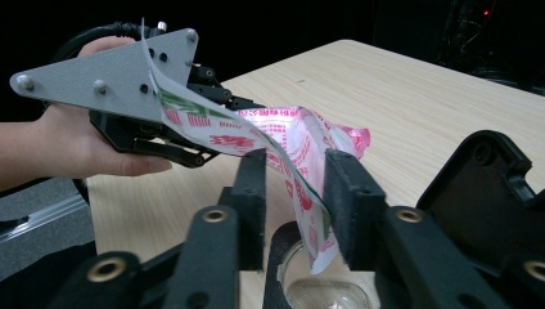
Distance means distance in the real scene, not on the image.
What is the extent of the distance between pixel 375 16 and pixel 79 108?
1604 mm

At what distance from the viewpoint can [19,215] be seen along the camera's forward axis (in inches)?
49.83

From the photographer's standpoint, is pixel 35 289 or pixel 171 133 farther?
pixel 35 289

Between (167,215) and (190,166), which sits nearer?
(190,166)

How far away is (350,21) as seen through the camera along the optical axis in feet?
4.656

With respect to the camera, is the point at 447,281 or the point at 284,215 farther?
the point at 284,215

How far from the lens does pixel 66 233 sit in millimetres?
1164

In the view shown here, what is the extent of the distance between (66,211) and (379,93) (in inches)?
55.64

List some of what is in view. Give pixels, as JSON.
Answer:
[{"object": "clear cup", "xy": [324, 291]}]

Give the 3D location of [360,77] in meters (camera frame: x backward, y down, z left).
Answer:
(-0.508, -0.139, -0.161)

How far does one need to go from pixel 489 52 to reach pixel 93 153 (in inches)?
81.49

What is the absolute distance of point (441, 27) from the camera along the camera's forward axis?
1.349 metres

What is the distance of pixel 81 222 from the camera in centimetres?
120.6

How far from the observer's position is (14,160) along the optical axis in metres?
0.219

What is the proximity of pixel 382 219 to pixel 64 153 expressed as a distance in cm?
22.7

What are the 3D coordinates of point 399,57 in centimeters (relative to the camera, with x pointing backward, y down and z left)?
(-55.7, -19.4, -25.5)

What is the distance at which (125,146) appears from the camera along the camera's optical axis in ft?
0.637

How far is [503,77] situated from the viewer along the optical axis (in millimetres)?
1530
